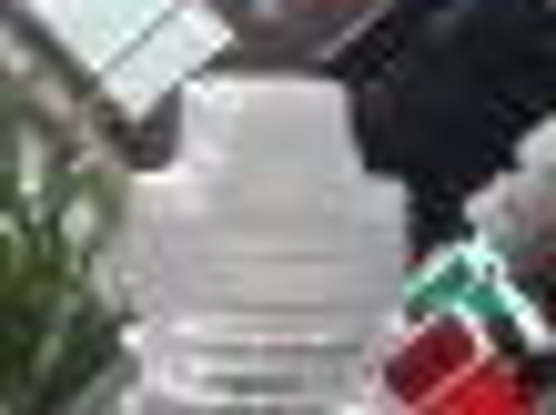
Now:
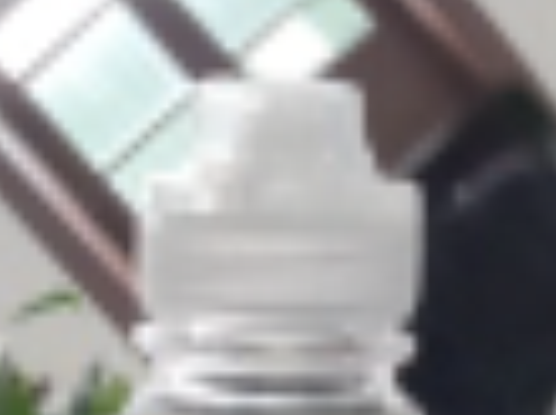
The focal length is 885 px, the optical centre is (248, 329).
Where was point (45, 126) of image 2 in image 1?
[43, 31]
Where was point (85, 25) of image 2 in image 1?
out of view
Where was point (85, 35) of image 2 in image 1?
out of view
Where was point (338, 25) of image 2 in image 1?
out of view
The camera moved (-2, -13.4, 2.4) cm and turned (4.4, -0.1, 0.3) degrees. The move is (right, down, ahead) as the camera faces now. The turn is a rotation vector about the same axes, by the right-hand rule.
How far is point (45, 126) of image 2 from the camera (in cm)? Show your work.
Match in image 1: (43, 31)
Lens distortion: too large to triangulate
Depth by eye ≈ 355.0 cm
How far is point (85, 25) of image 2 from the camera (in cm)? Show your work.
Match in image 1: out of view, so can't triangulate
Depth by eye ≈ 345.1 cm
